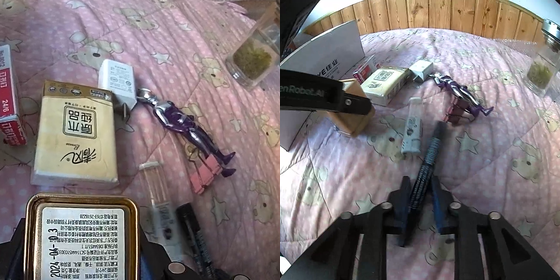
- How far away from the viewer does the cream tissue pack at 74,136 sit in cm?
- 14.2 cm
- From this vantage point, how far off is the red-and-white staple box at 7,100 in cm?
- 11.8 cm
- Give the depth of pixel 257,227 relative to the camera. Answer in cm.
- 22.4 cm
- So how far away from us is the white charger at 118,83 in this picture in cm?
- 19.0 cm
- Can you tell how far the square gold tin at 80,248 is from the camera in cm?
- 7.8 cm
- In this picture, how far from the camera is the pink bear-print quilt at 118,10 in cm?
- 29.4 cm
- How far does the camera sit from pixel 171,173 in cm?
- 19.6 cm
